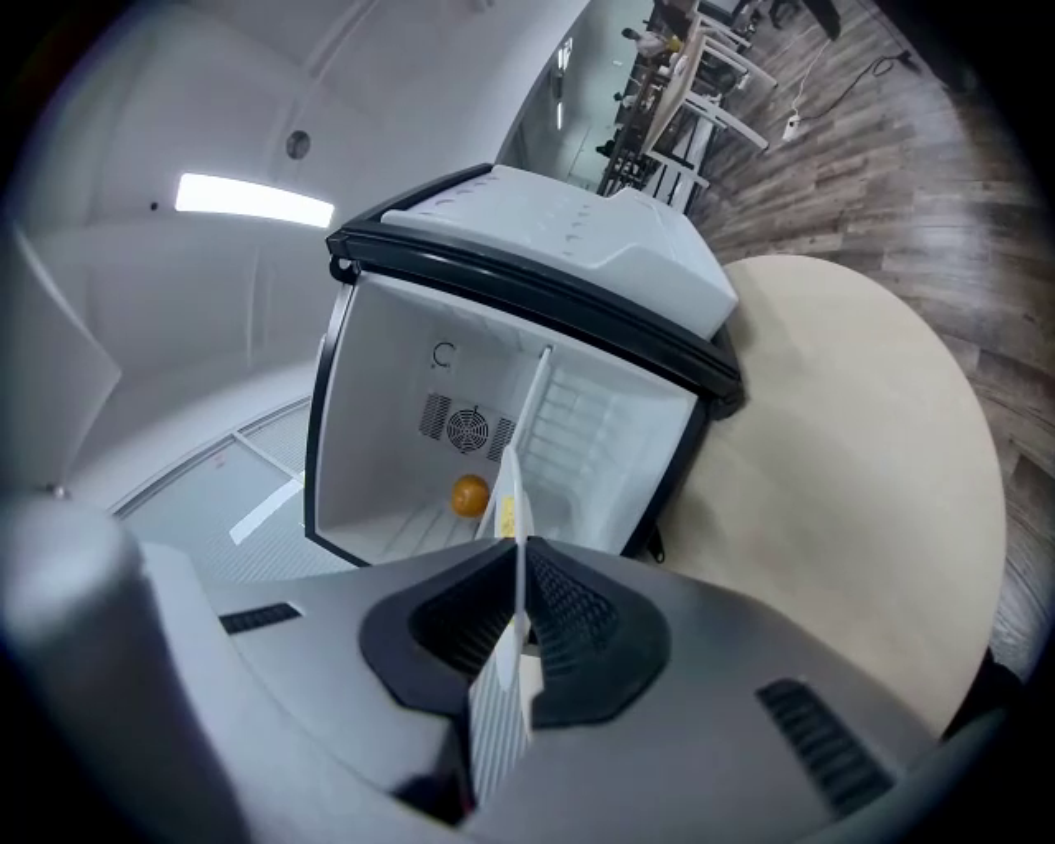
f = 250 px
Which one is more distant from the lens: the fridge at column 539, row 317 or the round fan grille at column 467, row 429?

the round fan grille

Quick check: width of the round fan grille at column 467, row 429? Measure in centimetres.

8.3 cm

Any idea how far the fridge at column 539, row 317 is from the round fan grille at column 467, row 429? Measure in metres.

0.300 m

